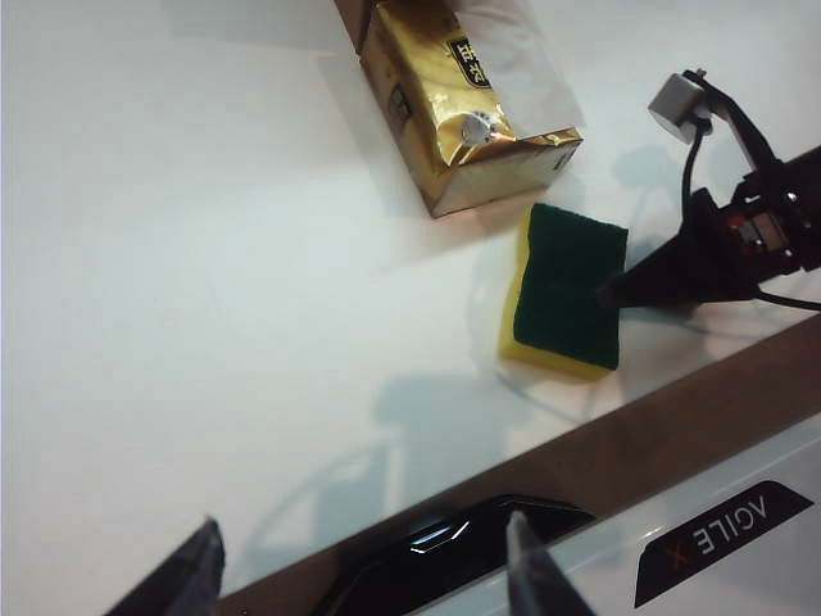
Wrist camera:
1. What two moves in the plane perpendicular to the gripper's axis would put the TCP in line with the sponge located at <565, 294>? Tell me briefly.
Go 9.8 cm to the right and 9.2 cm down.
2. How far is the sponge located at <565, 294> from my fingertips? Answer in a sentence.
The distance separating the sponge located at <565, 294> from the fingertips is 29.8 cm.
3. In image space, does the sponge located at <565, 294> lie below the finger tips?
No.
